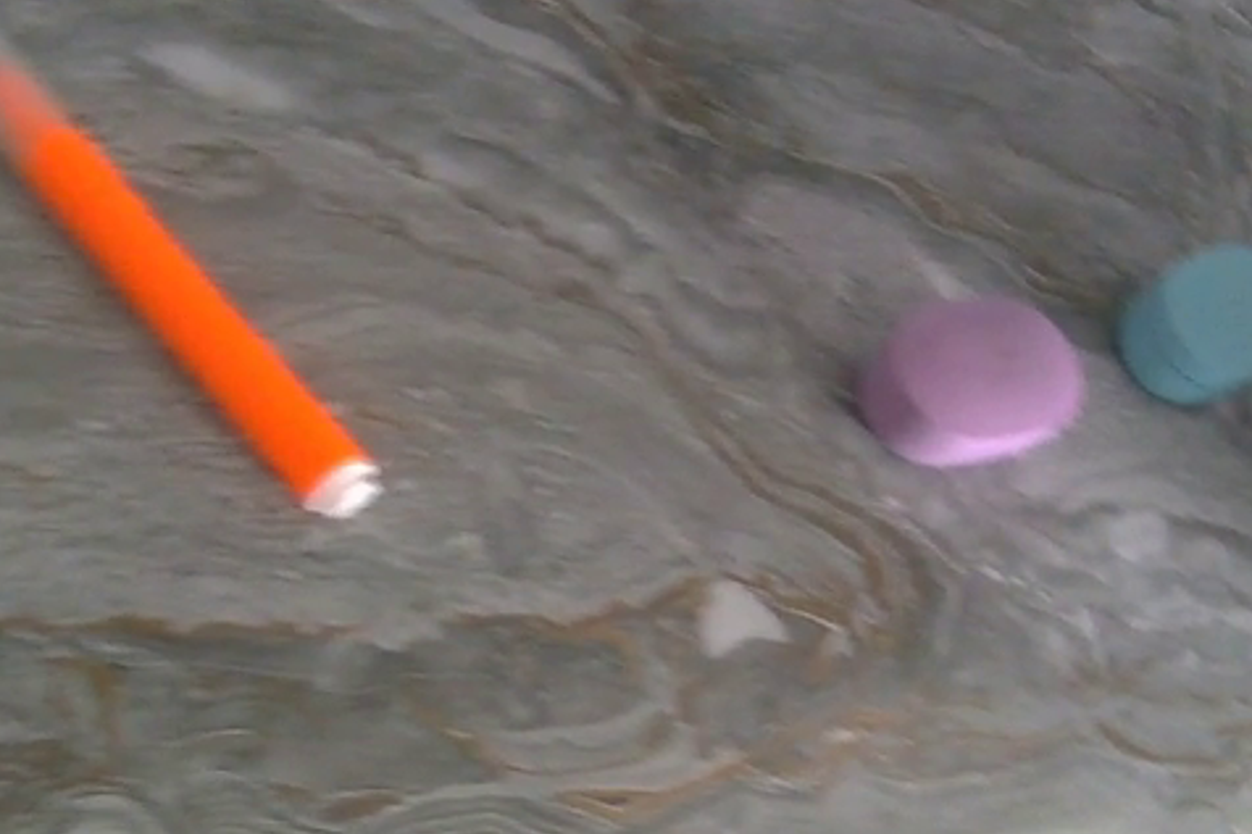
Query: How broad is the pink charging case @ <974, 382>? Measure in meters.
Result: 0.043 m
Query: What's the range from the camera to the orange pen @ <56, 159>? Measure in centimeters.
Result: 21.3 cm
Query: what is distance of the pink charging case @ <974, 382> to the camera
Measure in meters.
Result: 0.263 m
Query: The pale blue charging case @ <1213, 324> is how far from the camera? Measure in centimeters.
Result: 30.5 cm
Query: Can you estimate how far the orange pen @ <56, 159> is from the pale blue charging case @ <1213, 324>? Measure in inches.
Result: 12.0 in
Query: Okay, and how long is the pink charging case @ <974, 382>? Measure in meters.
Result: 0.062 m
